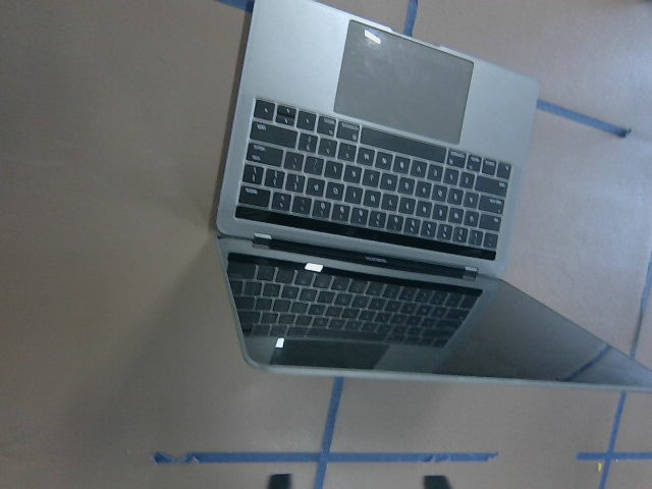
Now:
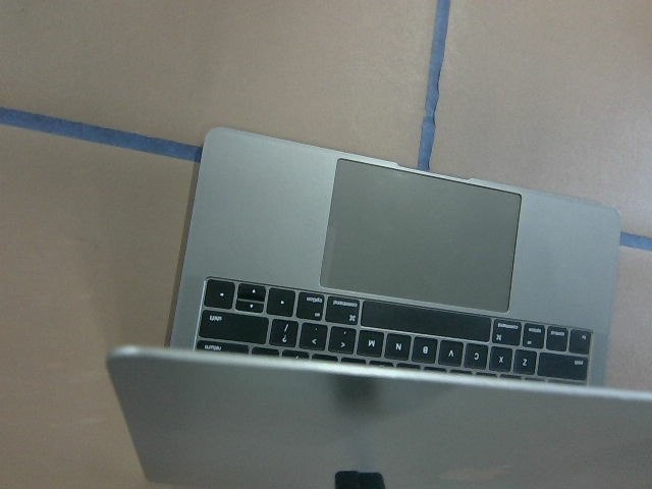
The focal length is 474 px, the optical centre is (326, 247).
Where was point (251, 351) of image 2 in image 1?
[285, 154]
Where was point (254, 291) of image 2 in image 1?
[288, 111]
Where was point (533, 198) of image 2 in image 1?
[481, 65]
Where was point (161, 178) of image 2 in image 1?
[223, 20]
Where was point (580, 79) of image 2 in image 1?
out of view
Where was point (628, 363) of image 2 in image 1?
[534, 192]
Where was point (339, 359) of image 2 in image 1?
[344, 165]
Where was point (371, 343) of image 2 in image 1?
[366, 157]
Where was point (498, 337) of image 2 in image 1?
[450, 161]
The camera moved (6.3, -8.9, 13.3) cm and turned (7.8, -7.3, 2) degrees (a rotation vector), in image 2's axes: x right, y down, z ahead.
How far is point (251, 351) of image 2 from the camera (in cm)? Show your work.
Same point in image 1: (285, 154)
Lens distortion: small
With the camera's turn undone = (285, 154) rotated by (-7.8, 7.3, -2) degrees = (344, 220)
Shift in y = 220 - 351 = -131 px
Pixels from centre = 220 - 247 = -27 px
Depth = (focal length * move down - pixels from centre * move ahead) / shift = (474 * (-8.9) - (-27) * 13.3) / (-131) = (-4218.6 - (-359.1)) / (-131) = -3859.5 / (-131) = 29.5 cm
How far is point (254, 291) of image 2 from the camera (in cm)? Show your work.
Same point in image 1: (288, 111)
Lens distortion: small
With the camera's turn undone = (288, 111) rotated by (-7.8, 7.3, -2) degrees = (345, 179)
Shift in y = 179 - 291 = -112 px
Pixels from centre = 179 - 247 = -68 px
Depth = (focal length * move down - pixels from centre * move ahead) / shift = (474 * (-8.9) - (-68) * 13.3) / (-112) = (-4218.6 - (-904.4)) / (-112) = -3314.2 / (-112) = 29.6 cm
